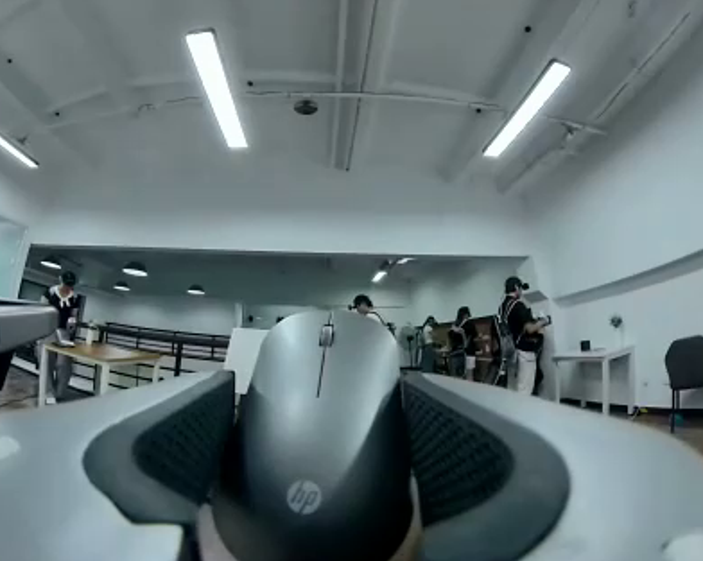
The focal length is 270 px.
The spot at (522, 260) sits 415 centimetres from the camera.
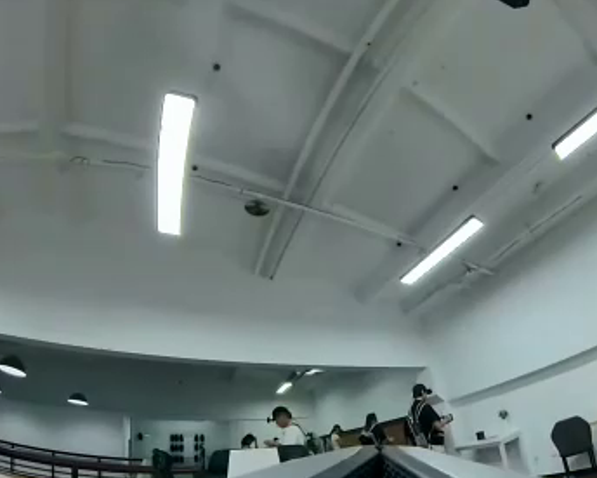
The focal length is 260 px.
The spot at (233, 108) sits 254 centimetres from the camera.
